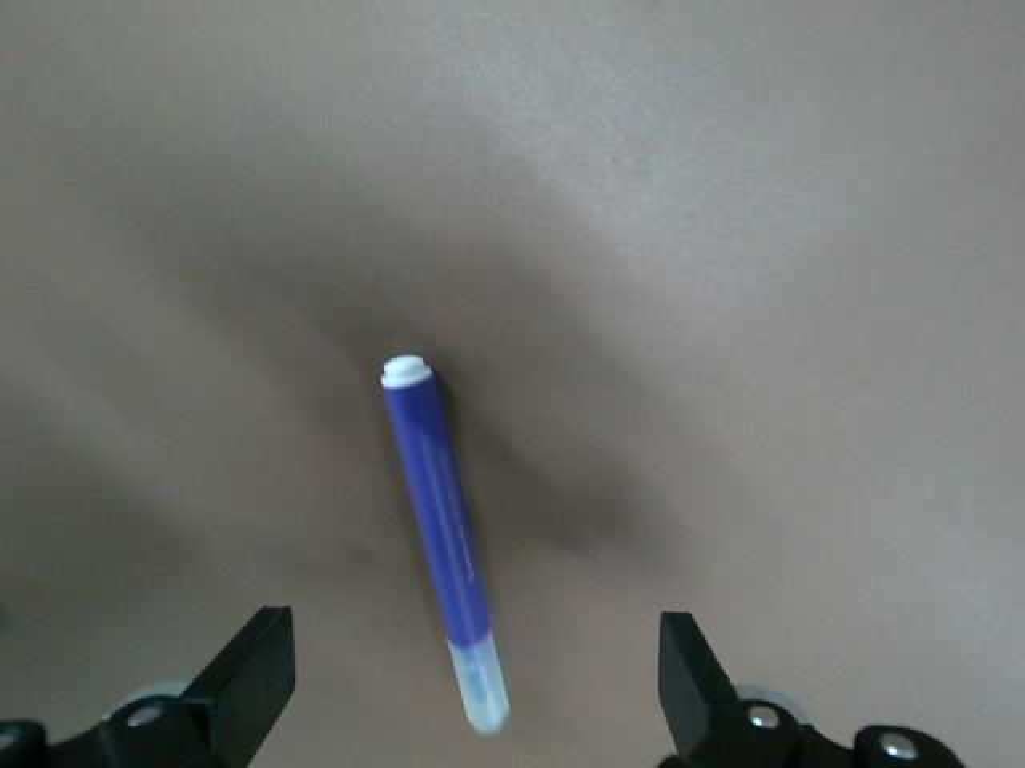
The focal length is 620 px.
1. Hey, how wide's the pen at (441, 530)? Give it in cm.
1.5 cm
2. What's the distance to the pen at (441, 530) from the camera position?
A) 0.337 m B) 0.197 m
B) 0.197 m
